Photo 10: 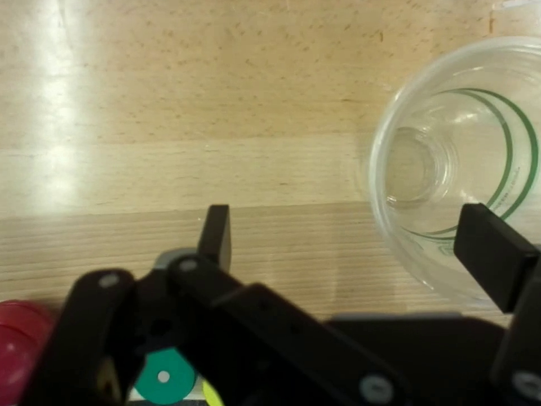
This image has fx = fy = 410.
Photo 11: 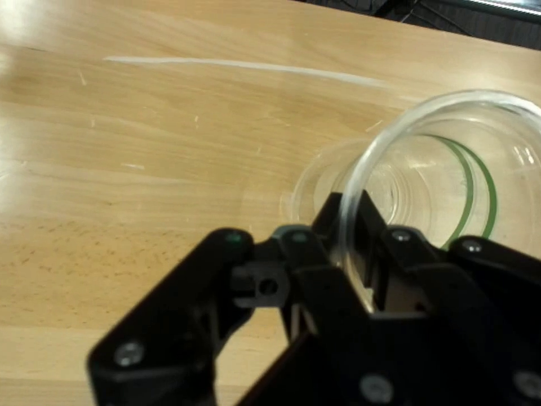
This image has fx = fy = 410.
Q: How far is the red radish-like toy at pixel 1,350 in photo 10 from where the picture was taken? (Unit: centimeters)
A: It's 21.9 centimetres away.
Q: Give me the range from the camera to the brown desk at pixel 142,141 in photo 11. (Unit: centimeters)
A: Estimated at 33.4 centimetres.
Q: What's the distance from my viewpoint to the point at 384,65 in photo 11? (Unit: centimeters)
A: Its depth is about 36.2 centimetres.
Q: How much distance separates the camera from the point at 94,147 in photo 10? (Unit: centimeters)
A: It's 25.4 centimetres away.
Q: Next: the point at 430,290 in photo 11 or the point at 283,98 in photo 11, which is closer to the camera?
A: the point at 430,290 in photo 11
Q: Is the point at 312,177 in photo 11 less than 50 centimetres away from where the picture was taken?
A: yes
